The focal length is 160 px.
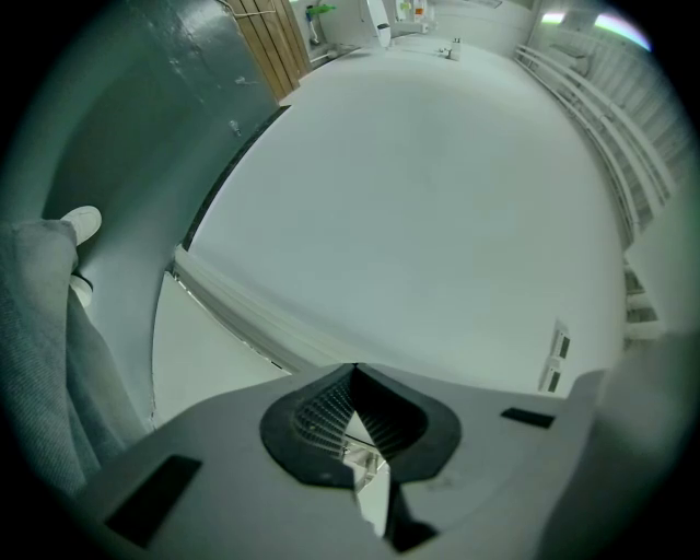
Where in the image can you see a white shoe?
(82,224)

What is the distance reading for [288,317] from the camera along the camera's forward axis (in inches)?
15.82

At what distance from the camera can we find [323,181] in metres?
0.454

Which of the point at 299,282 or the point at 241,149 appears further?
the point at 241,149

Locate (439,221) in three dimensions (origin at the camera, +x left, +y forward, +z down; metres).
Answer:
(-0.229, 0.382, -0.160)

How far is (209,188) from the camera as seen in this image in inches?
21.51

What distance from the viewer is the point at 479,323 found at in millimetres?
329

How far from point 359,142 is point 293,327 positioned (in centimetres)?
62.0

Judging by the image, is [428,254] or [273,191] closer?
[428,254]

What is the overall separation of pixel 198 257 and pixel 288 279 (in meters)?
0.433

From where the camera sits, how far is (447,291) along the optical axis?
354mm

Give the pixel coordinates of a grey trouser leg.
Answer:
(45, 350)

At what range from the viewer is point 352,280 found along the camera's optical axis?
0.394 meters

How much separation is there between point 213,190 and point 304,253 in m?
0.602

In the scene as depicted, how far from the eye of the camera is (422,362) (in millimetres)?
340

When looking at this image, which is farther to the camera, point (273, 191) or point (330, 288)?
point (273, 191)

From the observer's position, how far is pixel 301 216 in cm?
44.6

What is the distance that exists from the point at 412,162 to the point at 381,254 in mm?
323

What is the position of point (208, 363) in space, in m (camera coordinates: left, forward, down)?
(0.441, 0.385, 0.250)
